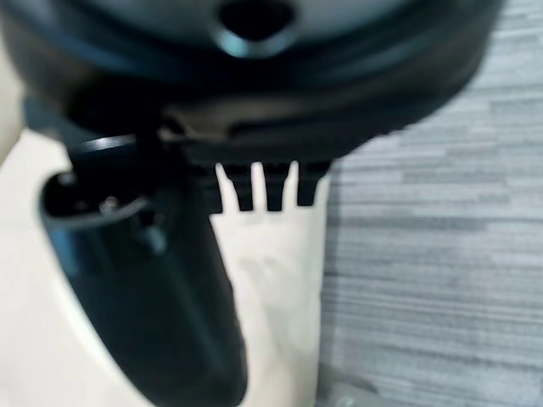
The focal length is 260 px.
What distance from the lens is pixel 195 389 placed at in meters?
0.09

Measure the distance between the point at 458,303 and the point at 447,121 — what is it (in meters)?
0.46

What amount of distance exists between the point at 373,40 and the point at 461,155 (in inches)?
29.42

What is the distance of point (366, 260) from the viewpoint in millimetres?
606

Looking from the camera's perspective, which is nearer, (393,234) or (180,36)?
(180,36)

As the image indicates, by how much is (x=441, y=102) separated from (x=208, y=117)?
0.05m

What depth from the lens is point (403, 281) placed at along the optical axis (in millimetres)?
564

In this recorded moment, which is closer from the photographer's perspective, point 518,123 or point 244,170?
point 244,170

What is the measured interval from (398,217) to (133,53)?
0.67 meters

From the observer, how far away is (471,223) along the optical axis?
566 mm

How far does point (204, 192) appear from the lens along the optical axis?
89mm

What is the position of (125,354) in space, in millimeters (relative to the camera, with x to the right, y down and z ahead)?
(-42, 42, 75)

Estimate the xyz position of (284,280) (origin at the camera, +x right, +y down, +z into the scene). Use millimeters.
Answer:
(16, 76, 285)

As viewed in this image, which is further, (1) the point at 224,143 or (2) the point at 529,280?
(2) the point at 529,280

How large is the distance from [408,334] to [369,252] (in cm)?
18.3

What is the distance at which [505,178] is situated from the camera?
578 millimetres

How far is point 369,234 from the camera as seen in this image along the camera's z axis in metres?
0.63

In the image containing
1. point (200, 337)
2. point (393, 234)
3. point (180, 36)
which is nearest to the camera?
point (180, 36)

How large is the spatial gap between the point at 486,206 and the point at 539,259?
136 mm

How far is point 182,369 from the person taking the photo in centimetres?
8.3

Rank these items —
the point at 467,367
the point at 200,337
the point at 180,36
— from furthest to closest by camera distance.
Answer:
the point at 467,367 > the point at 200,337 > the point at 180,36

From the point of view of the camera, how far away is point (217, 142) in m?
0.06

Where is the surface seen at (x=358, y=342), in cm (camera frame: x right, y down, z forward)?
(18.8, 27.8, 54.7)
